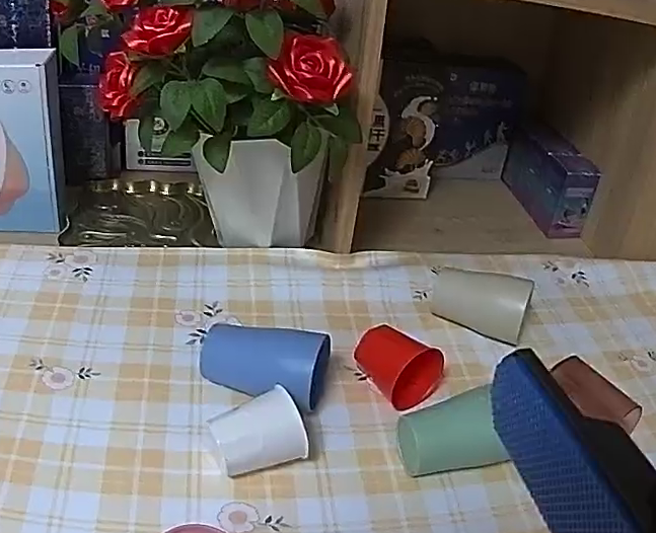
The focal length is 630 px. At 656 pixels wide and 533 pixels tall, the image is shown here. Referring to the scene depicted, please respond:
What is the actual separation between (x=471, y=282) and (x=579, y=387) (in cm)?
17.2

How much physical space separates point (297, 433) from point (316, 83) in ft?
0.985

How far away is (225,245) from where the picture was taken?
0.760 m

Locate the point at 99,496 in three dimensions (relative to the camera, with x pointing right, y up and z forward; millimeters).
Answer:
(-169, -183, 439)

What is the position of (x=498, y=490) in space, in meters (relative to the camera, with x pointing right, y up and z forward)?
(0.149, -0.194, 0.501)

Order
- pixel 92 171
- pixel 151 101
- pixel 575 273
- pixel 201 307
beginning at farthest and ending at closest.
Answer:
pixel 92 171 → pixel 575 273 → pixel 201 307 → pixel 151 101

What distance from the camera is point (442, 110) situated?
878 millimetres

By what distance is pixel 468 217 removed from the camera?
36.71 inches

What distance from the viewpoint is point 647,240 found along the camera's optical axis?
82.1cm

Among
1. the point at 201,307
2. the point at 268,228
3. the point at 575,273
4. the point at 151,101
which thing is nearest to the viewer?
the point at 151,101

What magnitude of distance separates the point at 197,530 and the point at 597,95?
2.668 feet

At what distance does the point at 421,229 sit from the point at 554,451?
2.633 ft

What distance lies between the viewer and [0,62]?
0.628m

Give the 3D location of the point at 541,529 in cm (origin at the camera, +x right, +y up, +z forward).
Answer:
(18.2, -22.1, 46.8)

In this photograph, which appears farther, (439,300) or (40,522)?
(439,300)

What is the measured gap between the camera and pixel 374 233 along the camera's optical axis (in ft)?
2.821

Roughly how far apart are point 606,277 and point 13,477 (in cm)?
72.8

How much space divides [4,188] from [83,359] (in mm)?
297

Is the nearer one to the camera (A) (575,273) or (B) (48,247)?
(B) (48,247)

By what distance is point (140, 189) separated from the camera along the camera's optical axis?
0.873 m

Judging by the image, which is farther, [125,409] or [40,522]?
[125,409]

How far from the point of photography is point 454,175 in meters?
1.023

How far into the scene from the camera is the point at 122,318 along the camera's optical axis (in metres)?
0.612
